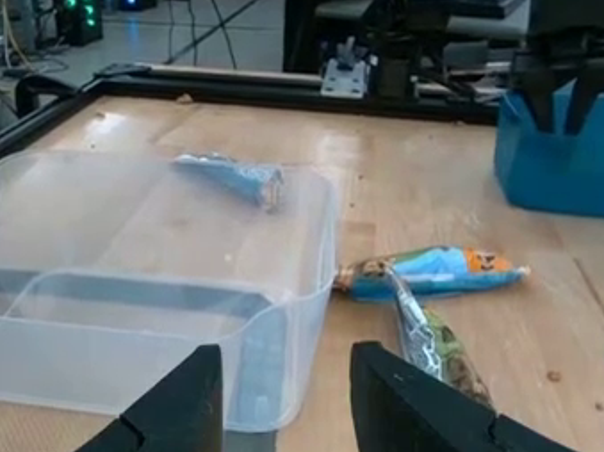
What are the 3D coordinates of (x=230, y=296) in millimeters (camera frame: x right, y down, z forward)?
(-45, 44, 358)

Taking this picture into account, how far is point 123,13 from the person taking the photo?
15.803 ft

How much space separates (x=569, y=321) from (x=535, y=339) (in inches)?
1.33

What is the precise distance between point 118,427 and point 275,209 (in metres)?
0.29

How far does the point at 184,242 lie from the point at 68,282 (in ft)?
0.26

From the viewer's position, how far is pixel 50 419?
10.13 inches

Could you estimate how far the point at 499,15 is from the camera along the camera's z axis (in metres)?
0.99

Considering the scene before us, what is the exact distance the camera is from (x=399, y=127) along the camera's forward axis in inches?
26.51

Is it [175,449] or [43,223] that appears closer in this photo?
[175,449]

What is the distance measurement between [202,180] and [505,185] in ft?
0.94

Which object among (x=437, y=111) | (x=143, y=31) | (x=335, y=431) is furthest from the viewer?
(x=143, y=31)

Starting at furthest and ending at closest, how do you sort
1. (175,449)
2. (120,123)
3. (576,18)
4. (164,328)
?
(120,123) > (576,18) > (164,328) > (175,449)

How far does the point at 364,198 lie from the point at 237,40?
3.11 meters

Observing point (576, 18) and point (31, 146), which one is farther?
point (31, 146)

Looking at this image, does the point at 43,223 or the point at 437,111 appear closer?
the point at 43,223

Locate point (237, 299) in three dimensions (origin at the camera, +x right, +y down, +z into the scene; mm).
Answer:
(-41, 46, 357)

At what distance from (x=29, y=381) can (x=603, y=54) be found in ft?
1.49

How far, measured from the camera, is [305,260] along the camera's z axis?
0.38 m

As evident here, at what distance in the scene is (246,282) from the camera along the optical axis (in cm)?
37.5

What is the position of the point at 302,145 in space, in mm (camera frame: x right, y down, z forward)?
(-2, -83, 604)

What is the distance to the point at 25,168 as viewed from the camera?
334 mm

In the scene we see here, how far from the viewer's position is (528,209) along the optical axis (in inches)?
19.80

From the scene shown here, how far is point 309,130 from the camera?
64.5 centimetres
